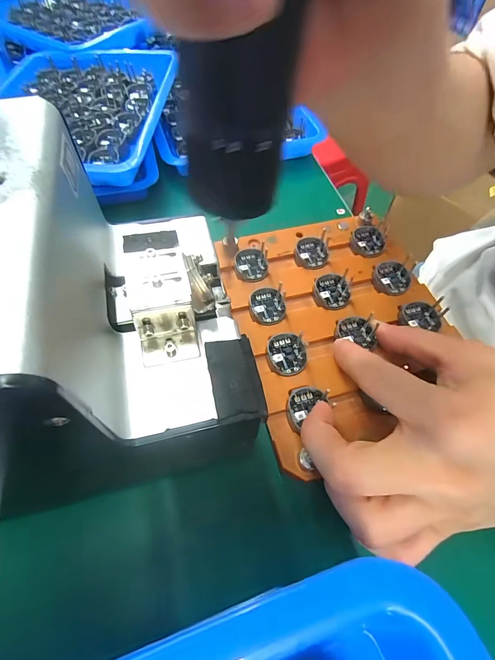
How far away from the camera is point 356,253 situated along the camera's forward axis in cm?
27.4

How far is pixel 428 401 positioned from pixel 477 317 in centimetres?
22.0

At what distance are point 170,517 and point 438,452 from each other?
14.9 cm

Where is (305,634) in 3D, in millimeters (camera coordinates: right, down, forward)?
(16, 83, 91)

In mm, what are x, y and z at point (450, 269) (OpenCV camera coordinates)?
(233, -70, 385)

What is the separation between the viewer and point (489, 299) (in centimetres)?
32.0

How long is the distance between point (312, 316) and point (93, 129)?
26.3 centimetres

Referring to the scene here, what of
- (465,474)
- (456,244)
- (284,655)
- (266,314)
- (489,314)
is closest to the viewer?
(284,655)

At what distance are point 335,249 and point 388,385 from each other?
0.15 meters

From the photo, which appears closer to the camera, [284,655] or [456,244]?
[284,655]

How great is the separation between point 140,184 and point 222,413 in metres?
0.24

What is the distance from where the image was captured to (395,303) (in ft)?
0.82

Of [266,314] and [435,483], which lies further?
[266,314]

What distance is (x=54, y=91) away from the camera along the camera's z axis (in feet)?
1.13

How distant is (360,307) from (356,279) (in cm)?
2.6

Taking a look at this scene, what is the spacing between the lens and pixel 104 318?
0.16 meters

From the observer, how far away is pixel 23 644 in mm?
159

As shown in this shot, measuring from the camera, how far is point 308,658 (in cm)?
8.5

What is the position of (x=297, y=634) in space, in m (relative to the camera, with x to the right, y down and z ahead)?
(0.014, 0.083, 0.091)

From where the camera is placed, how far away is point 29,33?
0.39 metres

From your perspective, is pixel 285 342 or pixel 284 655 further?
pixel 285 342

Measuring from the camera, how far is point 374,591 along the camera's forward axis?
0.10m

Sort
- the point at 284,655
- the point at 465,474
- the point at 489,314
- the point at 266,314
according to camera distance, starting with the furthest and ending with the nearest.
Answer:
the point at 489,314
the point at 266,314
the point at 465,474
the point at 284,655
